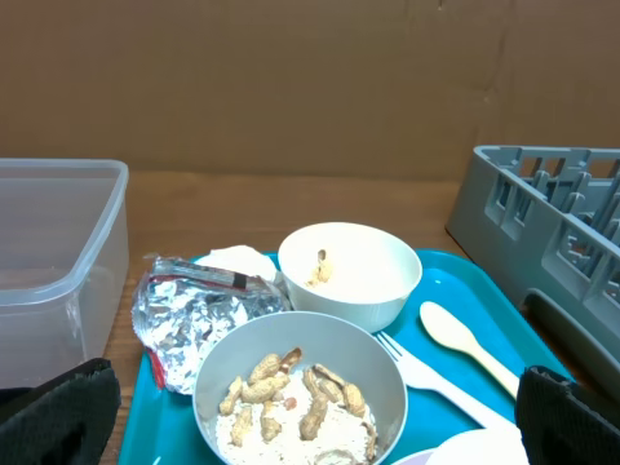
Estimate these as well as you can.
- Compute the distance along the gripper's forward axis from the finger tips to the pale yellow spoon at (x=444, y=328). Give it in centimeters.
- ~20.1 cm
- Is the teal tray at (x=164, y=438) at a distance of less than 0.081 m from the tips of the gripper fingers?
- no
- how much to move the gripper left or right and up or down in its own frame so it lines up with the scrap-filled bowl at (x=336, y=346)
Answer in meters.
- right by 0.012 m, down by 0.122 m
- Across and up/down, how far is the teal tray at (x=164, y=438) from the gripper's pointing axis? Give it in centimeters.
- left by 9.2 cm, down by 14.8 cm
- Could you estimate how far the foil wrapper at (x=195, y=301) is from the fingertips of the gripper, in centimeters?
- ~21.2 cm
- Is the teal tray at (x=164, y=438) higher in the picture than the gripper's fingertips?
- no
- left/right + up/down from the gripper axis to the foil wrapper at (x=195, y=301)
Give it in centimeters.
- left by 8.5 cm, down by 9.7 cm
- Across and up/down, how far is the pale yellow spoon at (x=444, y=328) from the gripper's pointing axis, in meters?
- right by 0.103 m, down by 0.146 m
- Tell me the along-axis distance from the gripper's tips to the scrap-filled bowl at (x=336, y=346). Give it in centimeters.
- ~15.2 cm
